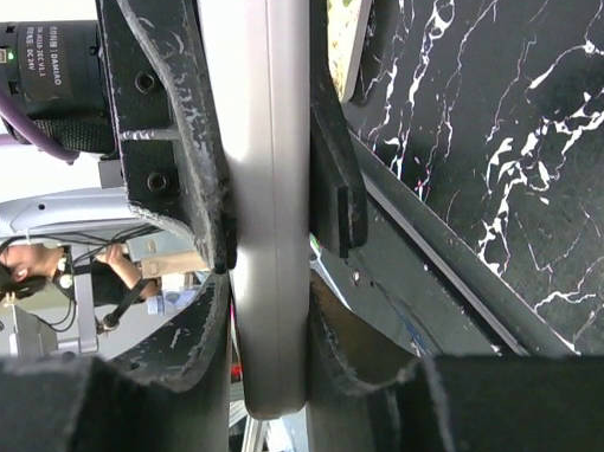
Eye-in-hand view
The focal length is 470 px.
What is the distance between the camera and the surface at (x=398, y=324)?
The depth of the surface at (x=398, y=324) is 43 cm.

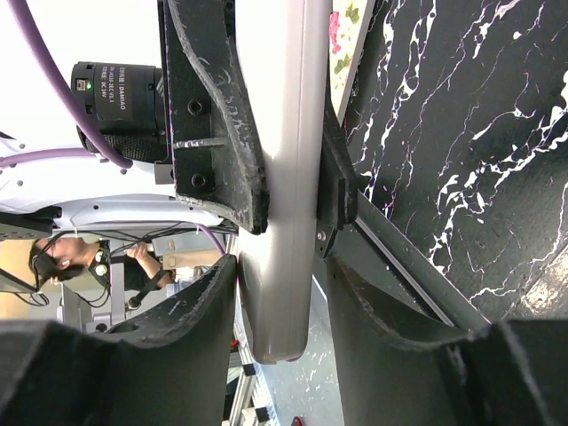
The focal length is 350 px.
What is the distance between the camera and the surface at (x=235, y=406)?
The depth of the surface at (x=235, y=406) is 85 cm.

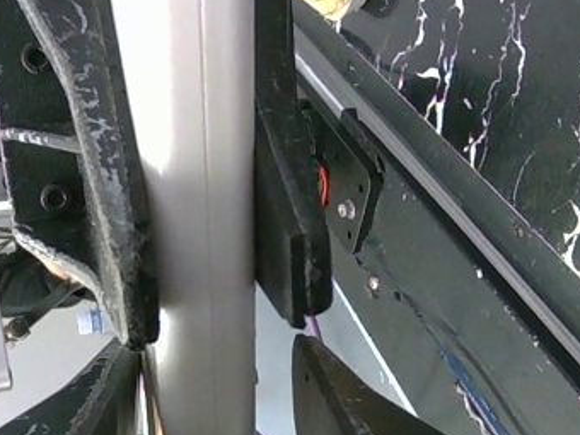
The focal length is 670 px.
What is the distance between the camera and the surface at (x=79, y=69)?
The depth of the surface at (x=79, y=69) is 10 cm.

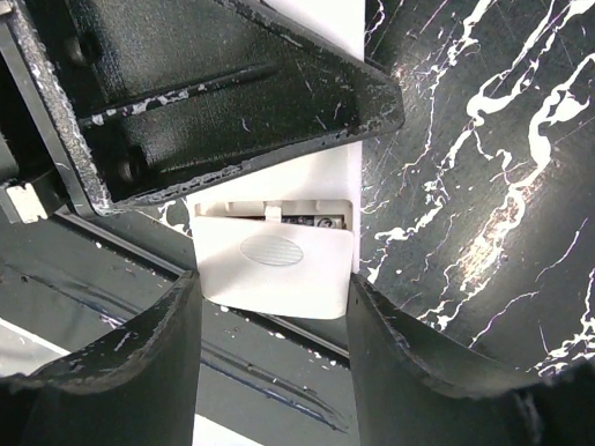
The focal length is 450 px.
What is the distance between the camera and the surface at (x=315, y=251)?
The depth of the surface at (x=315, y=251) is 14 cm.

